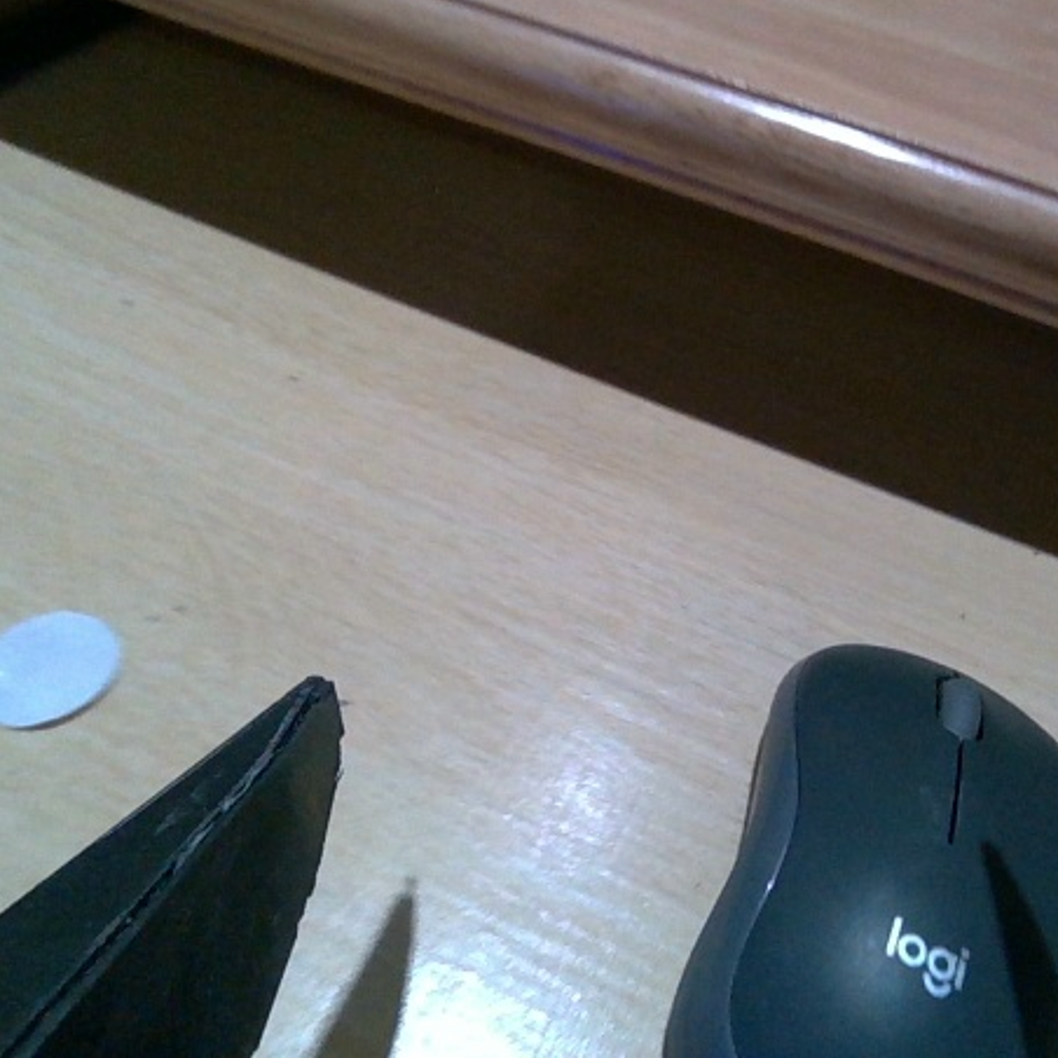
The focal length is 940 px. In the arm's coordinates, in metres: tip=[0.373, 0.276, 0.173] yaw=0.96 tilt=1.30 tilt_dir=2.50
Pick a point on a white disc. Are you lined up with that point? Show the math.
White disc: at (47, 668)
Where the gripper would land if it went straight down: (620, 958)
Offset right in the image: about -0.110 m
Offset up in the image: about 0.045 m
Image right, in the arm's axes = (cos(yaw), sin(yaw)) = (cos(0.96), sin(0.96)) = (0.574, 0.819)
Image up, in the arm's axes = (-sin(yaw), cos(yaw)) = (-0.819, 0.574)
Move = offset right * image right + offset up * image up = -0.110 * (0.574, 0.819) + 0.045 * (-0.819, 0.574) = (-0.100, -0.064) m
Goal = tip + move = (0.373, 0.276) + (-0.100, -0.064) = (0.273, 0.212) m
Distance to move = sqrt((-0.100)^2 + (-0.064)^2) = 0.119 m
Lined up (within 0.02 m)? 0.119 >= 0.02, so no
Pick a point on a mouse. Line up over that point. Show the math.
Mouse: at (892, 874)
Where the gripper would land if it went straight down: (620, 958)
Offset right in the image: about 0.035 m
Offset up in the image: about 0.002 m
Image right, in the arm's axes = (cos(yaw), sin(yaw)) = (cos(0.96), sin(0.96)) = (0.574, 0.819)
Image up, in the arm's axes = (-sin(yaw), cos(yaw)) = (-0.819, 0.574)
Move = offset right * image right + offset up * image up = 0.035 * (0.574, 0.819) + 0.002 * (-0.819, 0.574) = (0.018, 0.030) m
Goal = tip + move = (0.373, 0.276) + (0.018, 0.030) = (0.391, 0.306) m
Distance to move = sqrt(0.018^2 + 0.030^2) = 0.035 m
Lined up to begin with (within 0.02 m)? 0.035 >= 0.02, so no
